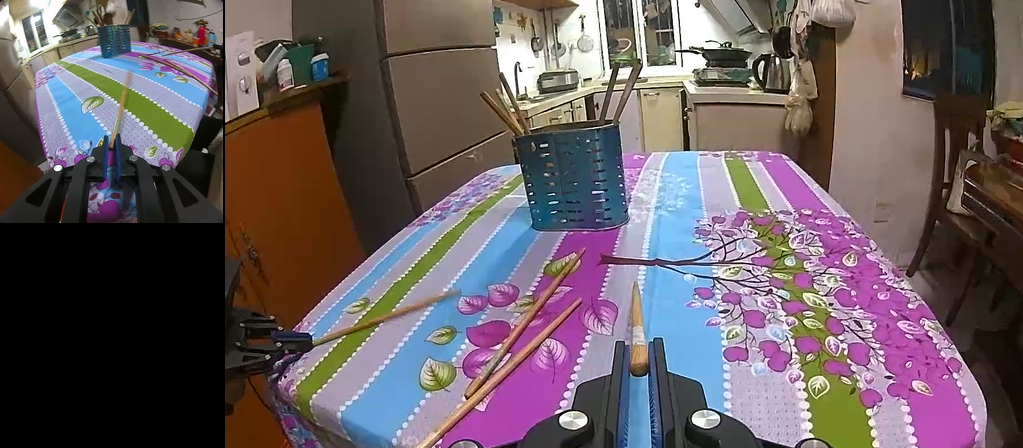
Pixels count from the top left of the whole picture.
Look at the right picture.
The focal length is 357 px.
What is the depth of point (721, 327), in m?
0.293
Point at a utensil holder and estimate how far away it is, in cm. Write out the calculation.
Pixel: (572, 179)
Edges: (523, 182), (624, 172)
Size in pixels = sqrt((624 - 523)^2 + (182 - 172)^2) = 101 px
Real size: about 14.0 cm
Depth = focal length * real size / size in pixels = 357 * 14.0 / 101 = 49.5 cm
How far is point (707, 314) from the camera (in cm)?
31.2
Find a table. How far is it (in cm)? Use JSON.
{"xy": [840, 383], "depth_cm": 22.0}
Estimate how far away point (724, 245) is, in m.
0.413
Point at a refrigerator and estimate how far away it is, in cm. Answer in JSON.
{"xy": [424, 37], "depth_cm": 74.8}
